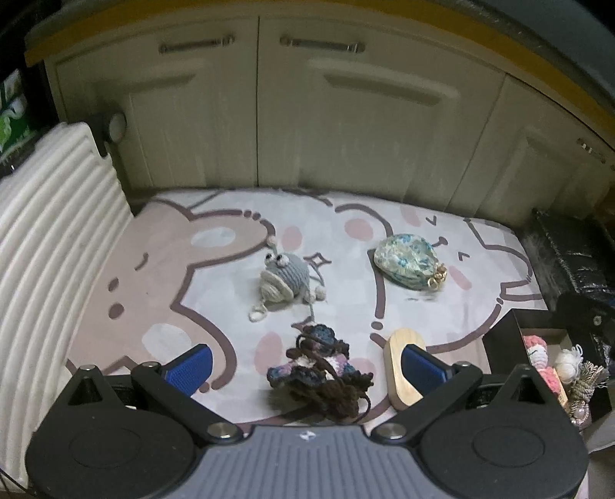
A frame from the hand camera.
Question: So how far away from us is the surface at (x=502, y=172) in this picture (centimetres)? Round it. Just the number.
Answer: 41

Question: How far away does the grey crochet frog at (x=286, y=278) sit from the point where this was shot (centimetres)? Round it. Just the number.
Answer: 31

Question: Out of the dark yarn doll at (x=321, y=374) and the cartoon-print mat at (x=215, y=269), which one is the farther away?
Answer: cartoon-print mat

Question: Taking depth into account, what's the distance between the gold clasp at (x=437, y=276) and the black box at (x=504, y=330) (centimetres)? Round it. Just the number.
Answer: 12

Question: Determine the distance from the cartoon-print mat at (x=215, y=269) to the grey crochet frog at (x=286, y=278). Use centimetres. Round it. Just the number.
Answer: 11

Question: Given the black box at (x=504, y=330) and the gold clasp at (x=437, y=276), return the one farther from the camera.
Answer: gold clasp

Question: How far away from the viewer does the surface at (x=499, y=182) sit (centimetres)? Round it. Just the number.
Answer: 43

